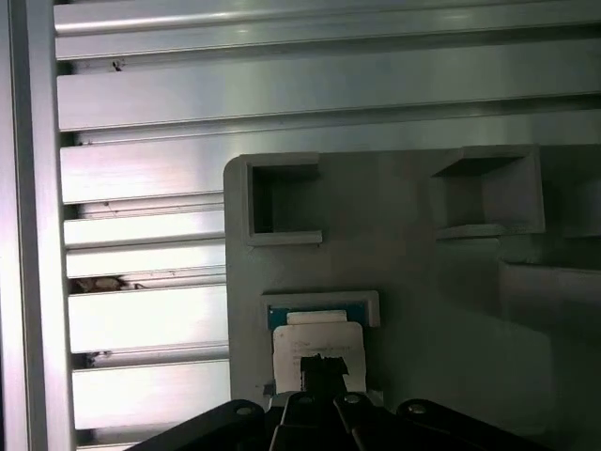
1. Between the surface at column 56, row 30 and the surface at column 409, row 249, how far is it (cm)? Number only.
22.4
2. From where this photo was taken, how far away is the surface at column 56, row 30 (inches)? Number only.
7.9
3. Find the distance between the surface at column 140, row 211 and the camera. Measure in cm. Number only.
19.9
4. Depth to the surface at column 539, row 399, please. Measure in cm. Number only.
18.9
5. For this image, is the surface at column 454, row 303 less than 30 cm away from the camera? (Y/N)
Y.
